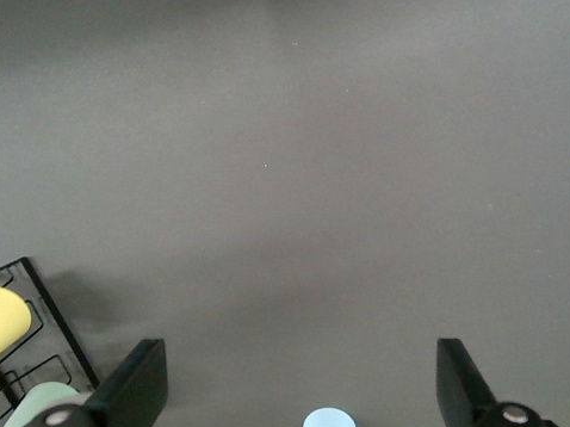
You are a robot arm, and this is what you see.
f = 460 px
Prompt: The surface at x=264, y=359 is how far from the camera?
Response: 0.650 m

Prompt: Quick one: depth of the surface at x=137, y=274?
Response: 0.642 m

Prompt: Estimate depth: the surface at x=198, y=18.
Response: 0.544 m

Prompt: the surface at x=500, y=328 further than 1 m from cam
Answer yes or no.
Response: no

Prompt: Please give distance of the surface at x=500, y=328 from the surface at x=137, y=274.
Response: 0.489 m

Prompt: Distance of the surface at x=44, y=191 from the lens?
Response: 0.629 m

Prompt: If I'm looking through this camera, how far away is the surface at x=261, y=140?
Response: 0.572 m

